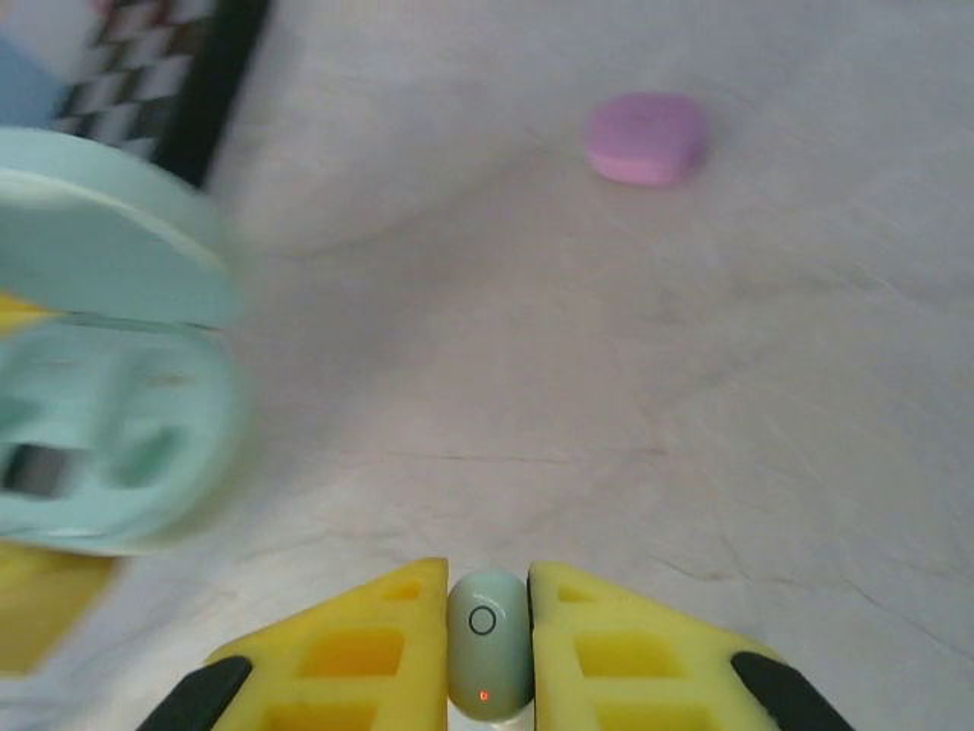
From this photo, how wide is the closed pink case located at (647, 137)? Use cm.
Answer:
5.8
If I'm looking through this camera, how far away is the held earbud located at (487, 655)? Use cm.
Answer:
7.9
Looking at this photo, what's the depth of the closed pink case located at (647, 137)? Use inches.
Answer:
11.2
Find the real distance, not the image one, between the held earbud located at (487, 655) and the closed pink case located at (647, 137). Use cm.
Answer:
26.6
